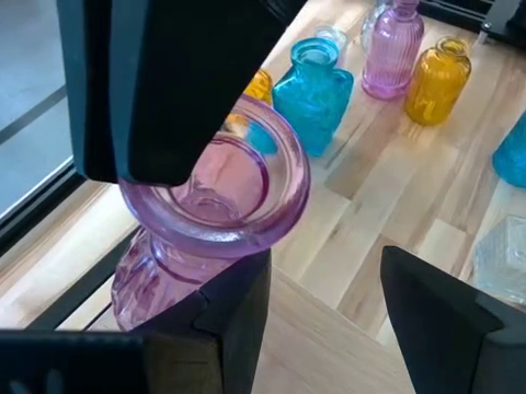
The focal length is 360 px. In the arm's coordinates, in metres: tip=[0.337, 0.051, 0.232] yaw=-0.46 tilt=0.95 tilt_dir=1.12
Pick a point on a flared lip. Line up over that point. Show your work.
Flared lip: pixel (226, 240)
Where the gripper would land: (319, 337)
Gap right in the image ≈ -0.028 m
Gap up in the image ≈ -0.004 m
Image right, in the arm's axes = (cos(yaw), sin(yaw)) = (cos(-0.46), sin(-0.46)) = (0.896, -0.444)
Image up, in the arm's axes = (-sin(yaw), cos(yaw)) = (0.444, 0.896)
Move = gap right × image right + gap up × image up = -0.028 × (0.896, -0.444) + (-0.004) × (0.444, 0.896) = (-0.027, 0.009) m
Target = tip + move = (0.337, 0.051) + (-0.027, 0.009) = (0.310, 0.060) m
Length of the move = √((-0.027)² + 0.009²) = 0.028 m
Lined up to begin with (within 0.02 m)? 0.028 ≥ 0.02, so no
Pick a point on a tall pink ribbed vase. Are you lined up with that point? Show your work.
Tall pink ribbed vase: pixel (399, 27)
Where the gripper would land: (319, 337)
Gap right in the image ≈ 0.106 m
Gap up in the image ≈ 0.352 m
Image right, in the arm's axes = (cos(yaw), sin(yaw)) = (cos(-0.46), sin(-0.46)) = (0.896, -0.444)
Image up, in the arm's axes = (-sin(yaw), cos(yaw)) = (0.444, 0.896)
Move = gap right × image right + gap up × image up = 0.106 × (0.896, -0.444) + 0.352 × (0.444, 0.896) = (0.251, 0.268) m
Target = tip + move = (0.337, 0.051) + (0.251, 0.268) = (0.588, 0.319) m
Length of the move = √(0.251² + 0.268²) = 0.367 m
Lined up (within 0.02 m)? 0.367 ≥ 0.02, so no
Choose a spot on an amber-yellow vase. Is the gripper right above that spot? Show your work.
Amber-yellow vase: pixel (443, 67)
Where the gripper would land: (319, 337)
Gap right in the image ≈ 0.153 m
Gap up in the image ≈ 0.307 m
Image right, in the arm's axes = (cos(yaw), sin(yaw)) = (cos(-0.46), sin(-0.46)) = (0.896, -0.444)
Image up, in the arm's axes = (-sin(yaw), cos(yaw)) = (0.444, 0.896)
Move = gap right × image right + gap up × image up = 0.153 × (0.896, -0.444) + 0.307 × (0.444, 0.896) = (0.273, 0.207) m
Target = tip + move = (0.337, 0.051) + (0.273, 0.207) = (0.610, 0.258) m
Length of the move = √(0.273² + 0.207²) = 0.343 m
Lined up (within 0.02 m)? 0.343 ≥ 0.02, so no
